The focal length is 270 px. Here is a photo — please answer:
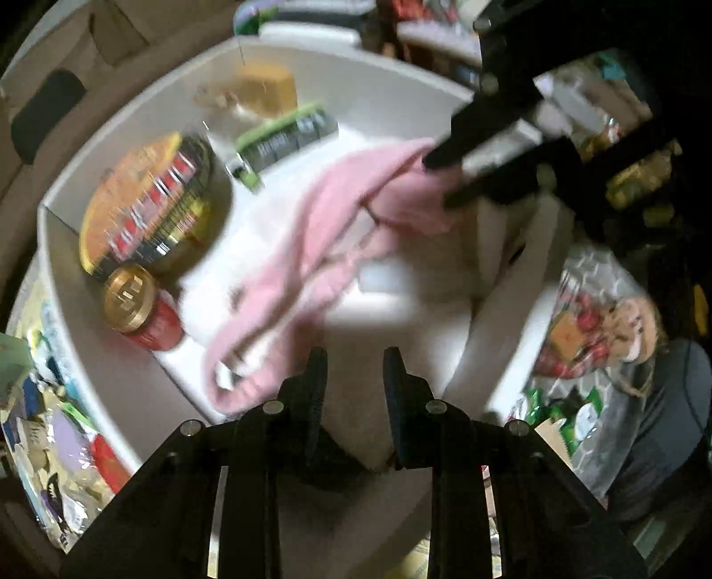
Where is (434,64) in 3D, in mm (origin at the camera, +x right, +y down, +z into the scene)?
(88, -244, 216)

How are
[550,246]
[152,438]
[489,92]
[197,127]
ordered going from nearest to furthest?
[489,92]
[152,438]
[550,246]
[197,127]

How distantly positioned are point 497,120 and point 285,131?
233 mm

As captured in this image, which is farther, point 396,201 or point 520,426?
point 396,201

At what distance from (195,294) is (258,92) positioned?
24.4 cm

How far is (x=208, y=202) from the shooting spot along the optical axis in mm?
191

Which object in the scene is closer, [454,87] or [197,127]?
[454,87]

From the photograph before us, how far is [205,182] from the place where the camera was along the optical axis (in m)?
0.19

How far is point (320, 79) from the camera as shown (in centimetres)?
23.1

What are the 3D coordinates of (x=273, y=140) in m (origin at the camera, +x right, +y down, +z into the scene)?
(-0.080, -0.148, 0.238)

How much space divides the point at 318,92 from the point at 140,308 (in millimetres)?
277

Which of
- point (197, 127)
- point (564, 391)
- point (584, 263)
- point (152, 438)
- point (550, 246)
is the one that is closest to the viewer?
point (152, 438)

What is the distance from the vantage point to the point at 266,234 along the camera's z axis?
0.17 meters

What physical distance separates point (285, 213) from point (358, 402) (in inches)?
5.07

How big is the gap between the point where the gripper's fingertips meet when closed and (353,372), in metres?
0.04

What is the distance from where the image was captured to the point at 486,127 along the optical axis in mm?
72

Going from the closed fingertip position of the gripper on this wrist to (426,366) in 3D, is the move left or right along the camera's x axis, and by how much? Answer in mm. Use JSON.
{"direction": "right", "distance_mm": 47}

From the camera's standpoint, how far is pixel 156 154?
0.20 metres

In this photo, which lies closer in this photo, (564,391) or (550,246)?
(550,246)

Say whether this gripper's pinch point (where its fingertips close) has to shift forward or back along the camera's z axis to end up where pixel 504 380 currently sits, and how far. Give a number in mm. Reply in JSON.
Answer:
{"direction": "back", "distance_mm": 39}

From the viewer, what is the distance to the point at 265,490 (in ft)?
0.16

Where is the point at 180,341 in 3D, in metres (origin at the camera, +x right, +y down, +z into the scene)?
(-0.139, 0.042, 0.187)

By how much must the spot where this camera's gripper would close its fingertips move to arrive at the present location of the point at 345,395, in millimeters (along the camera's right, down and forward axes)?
(-5, 30, 30)

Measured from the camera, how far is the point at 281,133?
24.0 centimetres

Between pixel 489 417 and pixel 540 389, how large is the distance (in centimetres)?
12.8

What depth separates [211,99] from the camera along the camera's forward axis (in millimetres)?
212

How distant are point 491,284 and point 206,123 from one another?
0.36 m
